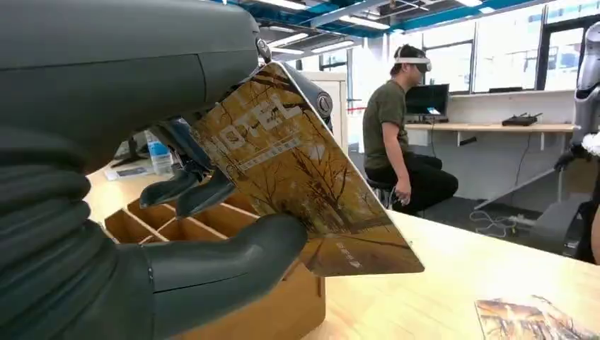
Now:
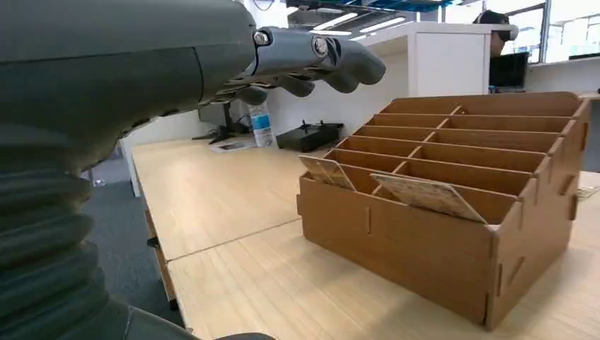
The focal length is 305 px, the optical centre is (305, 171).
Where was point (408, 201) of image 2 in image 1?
hidden
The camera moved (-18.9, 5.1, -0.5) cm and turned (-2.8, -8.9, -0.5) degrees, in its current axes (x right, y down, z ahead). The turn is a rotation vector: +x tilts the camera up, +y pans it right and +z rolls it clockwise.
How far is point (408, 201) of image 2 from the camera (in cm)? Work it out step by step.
In image 1: hidden, so can't triangulate
Estimated depth ~ 22.2 cm
